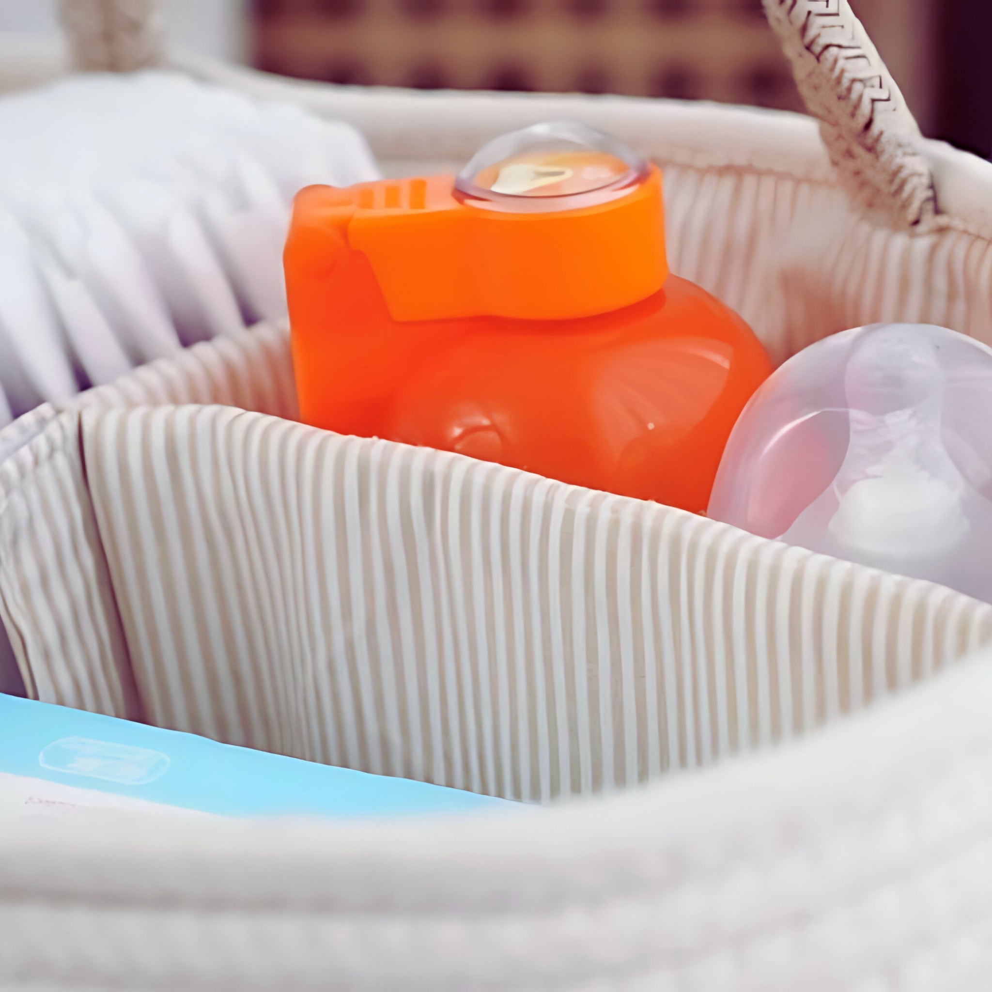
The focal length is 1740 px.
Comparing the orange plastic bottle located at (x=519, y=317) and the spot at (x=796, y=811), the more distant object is the orange plastic bottle located at (x=519, y=317).
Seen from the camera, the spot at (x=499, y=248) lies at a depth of 0.373 metres.
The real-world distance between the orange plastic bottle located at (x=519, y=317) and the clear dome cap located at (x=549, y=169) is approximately 0.035 metres.
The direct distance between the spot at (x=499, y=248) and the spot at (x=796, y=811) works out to 0.165 metres.
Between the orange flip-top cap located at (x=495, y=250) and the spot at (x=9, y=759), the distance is 0.145 metres.
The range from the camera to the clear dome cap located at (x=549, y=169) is 0.385 metres.
